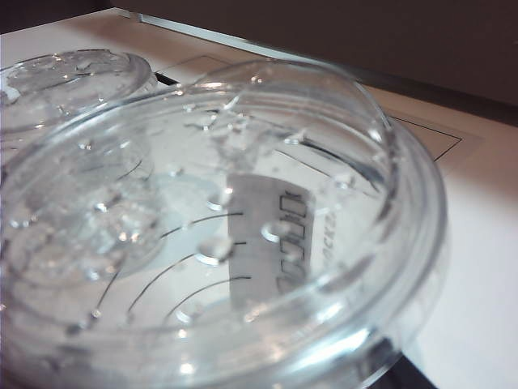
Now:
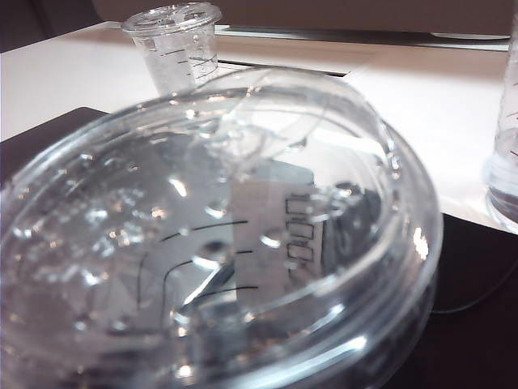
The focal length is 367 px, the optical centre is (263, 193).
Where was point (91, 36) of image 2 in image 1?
[94, 26]
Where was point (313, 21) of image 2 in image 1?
[365, 57]
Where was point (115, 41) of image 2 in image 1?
[113, 40]
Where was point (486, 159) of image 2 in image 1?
out of view
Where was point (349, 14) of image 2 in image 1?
[424, 57]
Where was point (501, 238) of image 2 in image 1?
out of view
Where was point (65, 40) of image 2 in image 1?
[64, 29]
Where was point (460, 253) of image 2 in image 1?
out of view
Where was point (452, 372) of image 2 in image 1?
out of view
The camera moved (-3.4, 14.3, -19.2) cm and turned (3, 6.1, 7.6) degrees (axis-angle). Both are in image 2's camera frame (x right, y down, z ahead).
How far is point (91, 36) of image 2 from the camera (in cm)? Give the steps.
Same point in image 1: (94, 26)
Lens distortion: small
Corrected for the turn = (94, 26) rotated by (-3, -6.1, -7.6) degrees = (28, 67)
Disparity in x = 28 - 91 = -63 px
Pixels from centre = 28 - 263 = -235 px
Depth = (focal length * move right - pixels from centre * move ahead) / disparity = (367 * (-3.4) - (-235) * (-19.2)) / (-63) = (-1247.8 - 4512) / (-63) = -5759.8 / (-63) = 91.4 cm
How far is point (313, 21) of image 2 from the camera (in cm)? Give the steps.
Same point in image 1: (365, 57)
Lens distortion: small
Corrected for the turn = (365, 57) rotated by (-3, -6.1, -7.6) degrees = (306, 72)
Disparity in y = 72 - 21 = 51 px
Pixels from centre = 72 - 193 = -121 px
Depth = (focal length * move down - pixels from centre * move ahead) / disparity = (367 * 14.3 - (-121) * (-19.2)) / 51 = (5248.1 - 2323.2) / 51 = 2924.9 / 51 = 57.4 cm
